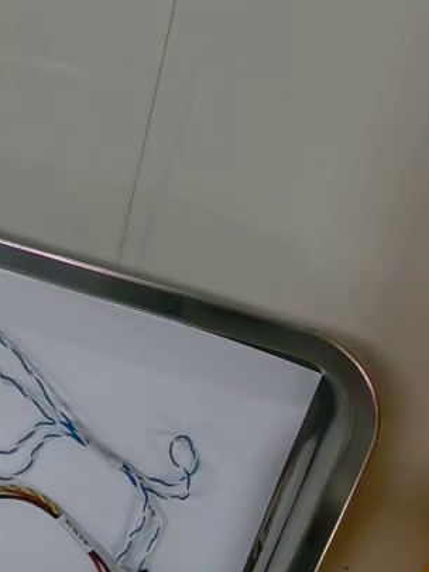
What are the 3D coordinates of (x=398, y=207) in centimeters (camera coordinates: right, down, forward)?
(7.0, -2.9, 22.5)

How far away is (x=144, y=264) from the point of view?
24.0 centimetres

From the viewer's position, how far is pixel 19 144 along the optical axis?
9.24 inches

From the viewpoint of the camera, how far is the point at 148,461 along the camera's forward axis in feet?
0.843

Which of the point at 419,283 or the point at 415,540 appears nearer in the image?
the point at 419,283

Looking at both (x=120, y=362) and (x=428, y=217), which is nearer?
(x=428, y=217)

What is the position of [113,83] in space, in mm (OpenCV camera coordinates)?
(-40, -79, 226)

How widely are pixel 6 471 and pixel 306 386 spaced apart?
0.158 m

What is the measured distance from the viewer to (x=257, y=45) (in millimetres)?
218

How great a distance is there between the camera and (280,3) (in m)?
0.214

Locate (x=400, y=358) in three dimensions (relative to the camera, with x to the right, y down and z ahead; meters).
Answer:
(0.077, 0.031, 0.238)

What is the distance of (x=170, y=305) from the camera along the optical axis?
0.223m

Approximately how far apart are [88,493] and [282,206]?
6.55 inches

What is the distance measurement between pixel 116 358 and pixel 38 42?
133 mm

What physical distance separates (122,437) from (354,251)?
133 mm

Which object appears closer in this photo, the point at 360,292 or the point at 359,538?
the point at 360,292

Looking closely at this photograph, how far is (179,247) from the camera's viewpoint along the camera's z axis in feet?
0.779

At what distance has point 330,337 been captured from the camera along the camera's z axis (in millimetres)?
239

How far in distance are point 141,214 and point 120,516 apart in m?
0.149

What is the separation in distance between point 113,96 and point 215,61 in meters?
0.042

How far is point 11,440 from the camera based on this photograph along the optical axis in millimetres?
264
